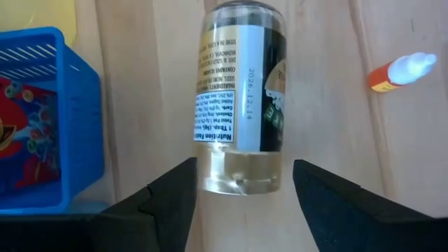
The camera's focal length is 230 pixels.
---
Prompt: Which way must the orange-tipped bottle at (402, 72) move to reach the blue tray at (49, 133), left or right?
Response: left

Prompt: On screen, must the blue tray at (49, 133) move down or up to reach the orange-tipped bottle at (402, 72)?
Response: up

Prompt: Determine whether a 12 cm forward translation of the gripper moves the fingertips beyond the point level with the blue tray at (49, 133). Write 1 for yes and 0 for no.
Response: 1

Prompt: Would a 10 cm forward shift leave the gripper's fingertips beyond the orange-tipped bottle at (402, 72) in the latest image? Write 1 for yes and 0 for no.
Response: 1

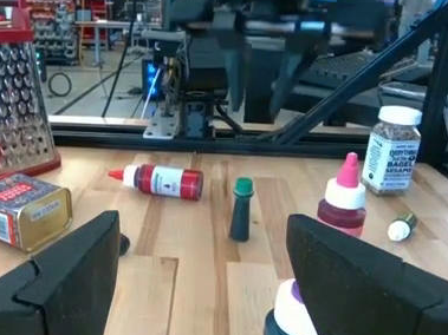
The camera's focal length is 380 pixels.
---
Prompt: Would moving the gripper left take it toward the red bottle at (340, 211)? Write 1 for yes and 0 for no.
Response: 0

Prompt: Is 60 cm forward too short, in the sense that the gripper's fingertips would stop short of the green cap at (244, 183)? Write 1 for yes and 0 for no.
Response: 0

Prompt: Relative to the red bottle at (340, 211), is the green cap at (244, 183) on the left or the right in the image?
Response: left

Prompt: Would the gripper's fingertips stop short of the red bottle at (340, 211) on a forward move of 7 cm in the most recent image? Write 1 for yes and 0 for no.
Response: 1

